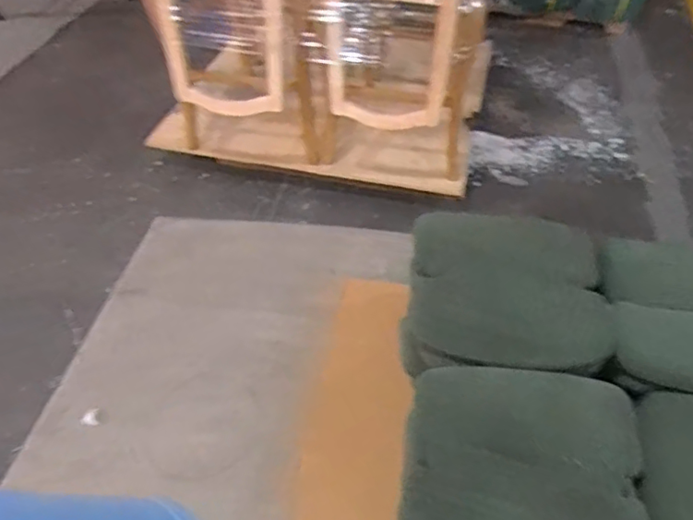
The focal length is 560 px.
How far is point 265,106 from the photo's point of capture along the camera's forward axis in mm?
1887

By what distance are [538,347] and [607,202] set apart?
47.97 inches

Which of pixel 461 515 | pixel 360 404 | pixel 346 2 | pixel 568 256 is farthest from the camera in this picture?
pixel 346 2

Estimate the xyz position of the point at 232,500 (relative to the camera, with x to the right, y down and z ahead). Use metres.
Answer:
(-0.283, 0.600, 1.397)

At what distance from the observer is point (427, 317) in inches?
51.03

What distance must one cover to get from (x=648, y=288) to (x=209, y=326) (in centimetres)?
127.8

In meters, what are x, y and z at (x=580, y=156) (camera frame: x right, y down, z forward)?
(0.991, -0.434, 2.332)

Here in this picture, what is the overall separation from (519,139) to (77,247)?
1.800 meters

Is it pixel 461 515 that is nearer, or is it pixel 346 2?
pixel 461 515

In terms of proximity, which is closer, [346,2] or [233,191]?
[346,2]

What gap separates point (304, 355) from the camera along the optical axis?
5.575 feet

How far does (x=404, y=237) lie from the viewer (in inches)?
79.46

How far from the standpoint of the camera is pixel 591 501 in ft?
3.135

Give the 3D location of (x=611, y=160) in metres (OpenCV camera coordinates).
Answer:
(1.102, -0.412, 2.285)

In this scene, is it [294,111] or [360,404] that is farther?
[294,111]

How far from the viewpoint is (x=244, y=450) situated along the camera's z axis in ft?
4.923

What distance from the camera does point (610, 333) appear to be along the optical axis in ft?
3.845

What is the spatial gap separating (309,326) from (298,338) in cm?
5.5

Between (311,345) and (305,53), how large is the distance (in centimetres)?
92.0

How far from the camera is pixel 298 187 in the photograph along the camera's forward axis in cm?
226.4

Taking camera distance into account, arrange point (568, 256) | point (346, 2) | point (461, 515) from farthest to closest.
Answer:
point (346, 2) > point (568, 256) > point (461, 515)

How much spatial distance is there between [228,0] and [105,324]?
1.069 metres

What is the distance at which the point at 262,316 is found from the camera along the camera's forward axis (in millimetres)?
1819
